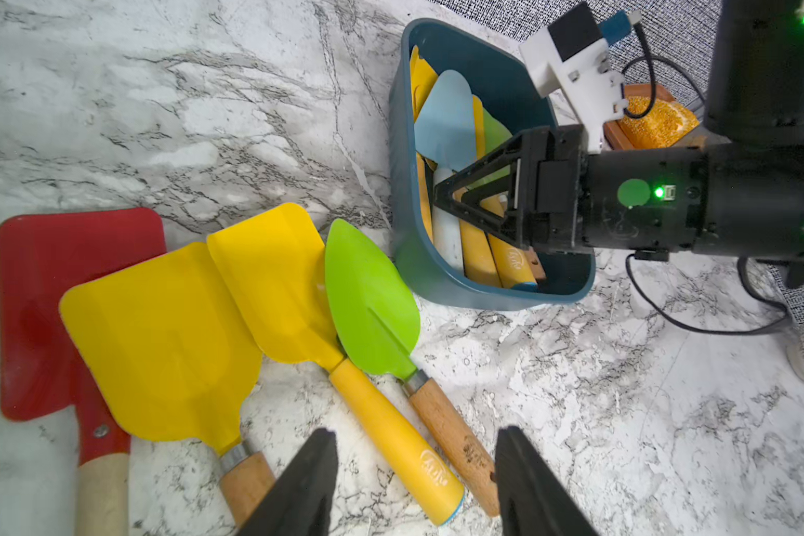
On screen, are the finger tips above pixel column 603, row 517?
Yes
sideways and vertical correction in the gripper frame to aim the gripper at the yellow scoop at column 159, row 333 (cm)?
Left: 12.5 centimetres and down: 2.7 centimetres
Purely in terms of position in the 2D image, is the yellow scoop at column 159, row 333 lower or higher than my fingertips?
Higher
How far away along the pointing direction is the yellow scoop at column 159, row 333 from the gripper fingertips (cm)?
7.4 centimetres
